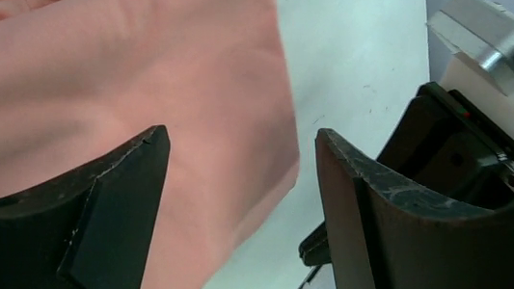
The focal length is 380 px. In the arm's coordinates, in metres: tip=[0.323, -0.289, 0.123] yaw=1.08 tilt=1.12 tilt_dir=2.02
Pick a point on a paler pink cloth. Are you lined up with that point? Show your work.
Paler pink cloth: pixel (172, 43)
Where the gripper would land if it went straight down: (134, 118)
Error right in the picture ≈ 0.021 m
Error up in the picture ≈ 0.039 m
Picture right, in the arm's axes = (cos(yaw), sin(yaw)) = (cos(1.08), sin(1.08)) = (0.471, 0.882)
Picture up, in the arm's axes = (-sin(yaw), cos(yaw)) = (-0.882, 0.471)
Move = error right * picture right + error up * picture up = 0.021 * (0.471, 0.882) + 0.039 * (-0.882, 0.471) = (-0.025, 0.037) m
New position = tip + move = (0.323, -0.289) + (-0.025, 0.037) = (0.298, -0.252) m
Distance to move = sqrt((-0.025)^2 + 0.037^2) = 0.045 m
Lined up (within 0.02 m)? 0.045 >= 0.02, so no
